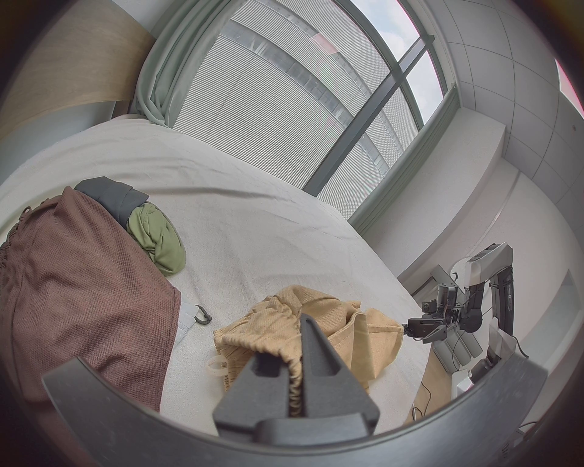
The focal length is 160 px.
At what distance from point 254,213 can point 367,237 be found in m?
2.020

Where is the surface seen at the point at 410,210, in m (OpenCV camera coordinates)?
(1.545, -0.303, 1.736)

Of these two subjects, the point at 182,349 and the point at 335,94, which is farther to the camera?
the point at 335,94

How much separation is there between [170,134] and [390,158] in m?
2.101

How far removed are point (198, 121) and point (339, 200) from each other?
1524 millimetres

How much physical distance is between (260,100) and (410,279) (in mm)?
2917

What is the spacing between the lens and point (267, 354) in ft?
0.186

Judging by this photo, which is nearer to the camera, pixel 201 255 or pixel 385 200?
pixel 201 255

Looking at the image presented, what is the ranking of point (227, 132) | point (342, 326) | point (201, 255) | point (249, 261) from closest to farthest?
1. point (342, 326)
2. point (201, 255)
3. point (249, 261)
4. point (227, 132)

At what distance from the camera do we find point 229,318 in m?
0.222

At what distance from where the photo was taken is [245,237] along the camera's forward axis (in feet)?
1.300

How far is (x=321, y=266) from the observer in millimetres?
513

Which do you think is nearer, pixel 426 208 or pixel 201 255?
pixel 201 255

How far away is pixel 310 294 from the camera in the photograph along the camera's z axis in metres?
0.102

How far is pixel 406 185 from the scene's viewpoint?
1.783 meters

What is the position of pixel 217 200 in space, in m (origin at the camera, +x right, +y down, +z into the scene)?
(-0.220, -0.099, 0.442)

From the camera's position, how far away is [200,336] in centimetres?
17.4

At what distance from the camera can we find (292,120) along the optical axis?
42.44 inches

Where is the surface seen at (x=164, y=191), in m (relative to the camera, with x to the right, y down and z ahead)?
(-0.317, -0.106, 0.323)

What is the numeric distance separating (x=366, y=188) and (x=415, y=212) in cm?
72.7

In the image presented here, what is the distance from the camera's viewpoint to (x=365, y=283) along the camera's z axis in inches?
24.17

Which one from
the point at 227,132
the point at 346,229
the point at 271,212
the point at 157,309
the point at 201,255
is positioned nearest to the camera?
the point at 157,309

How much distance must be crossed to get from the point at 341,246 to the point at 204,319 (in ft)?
2.387
